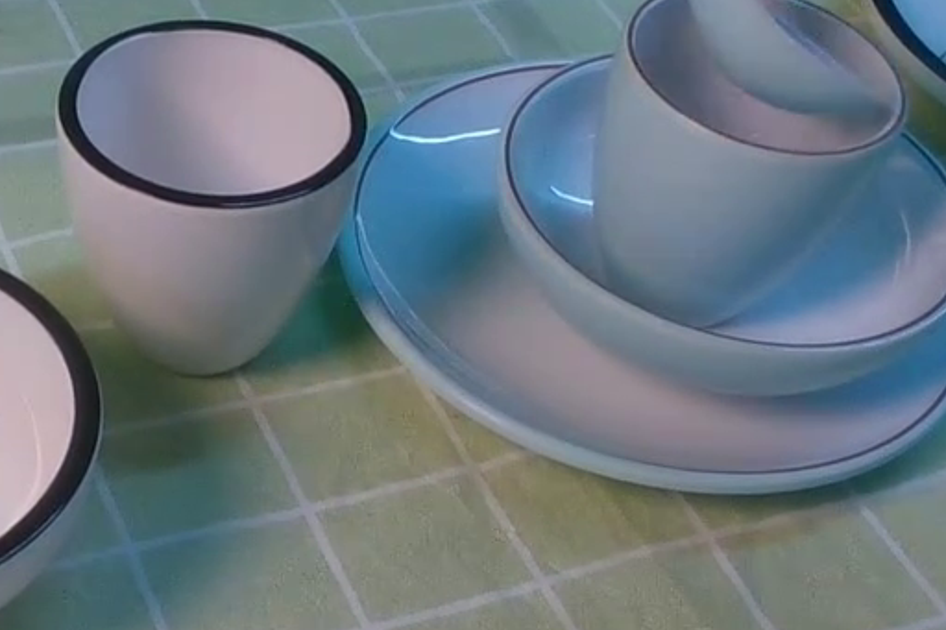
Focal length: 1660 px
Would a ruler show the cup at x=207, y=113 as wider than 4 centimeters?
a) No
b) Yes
b)
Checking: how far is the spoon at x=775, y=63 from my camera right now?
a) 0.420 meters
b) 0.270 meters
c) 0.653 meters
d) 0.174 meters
a)
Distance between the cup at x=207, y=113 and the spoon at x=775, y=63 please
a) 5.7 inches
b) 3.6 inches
a)
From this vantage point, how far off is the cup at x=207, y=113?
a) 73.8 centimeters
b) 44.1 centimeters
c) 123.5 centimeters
b)
